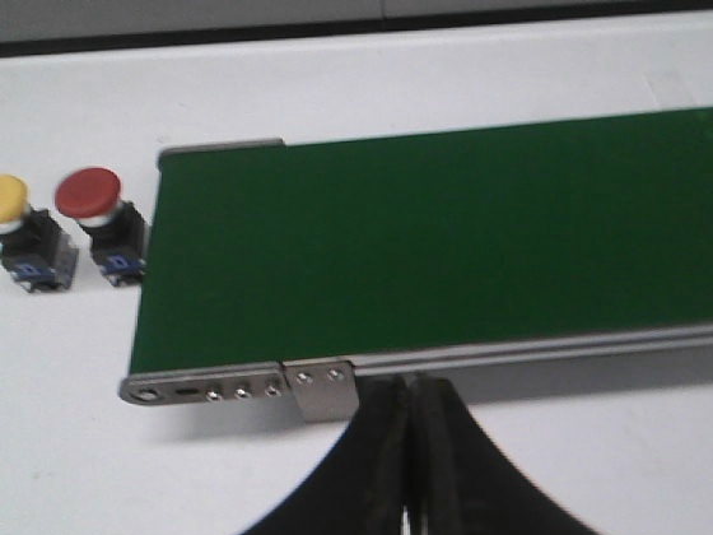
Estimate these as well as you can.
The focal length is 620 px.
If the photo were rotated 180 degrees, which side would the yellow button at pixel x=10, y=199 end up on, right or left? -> right
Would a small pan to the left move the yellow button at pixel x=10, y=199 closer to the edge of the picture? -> no
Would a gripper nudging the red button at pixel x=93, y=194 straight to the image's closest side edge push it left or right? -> left
